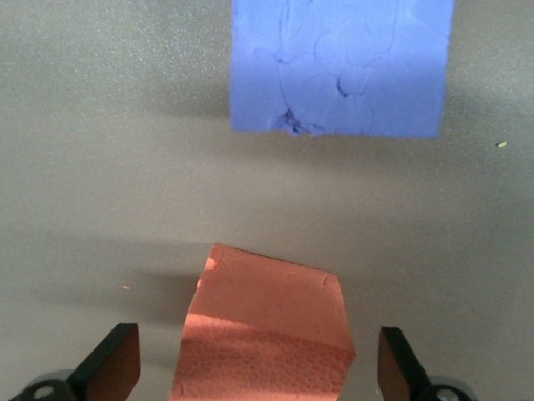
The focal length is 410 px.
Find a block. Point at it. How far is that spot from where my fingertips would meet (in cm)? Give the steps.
Where the fingertips would meet: at (259, 350), depth: about 16.4 cm
Block: at (343, 20), depth: about 11.1 cm
Ahead = object depth - fingertip depth = 11.1 - 16.4 = -5.3 cm
Right of the fingertips: about 2.6 cm
Down from the fingertips: about -11.0 cm
Total distance = sqrt(ahead^2 + right^2 + down^2) = sqrt((-5.3)^2 + 2.6^2 + (-11.0)^2) = 12.5 cm
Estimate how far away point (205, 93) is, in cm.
17.1
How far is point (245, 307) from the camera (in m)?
0.142
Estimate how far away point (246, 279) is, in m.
0.164
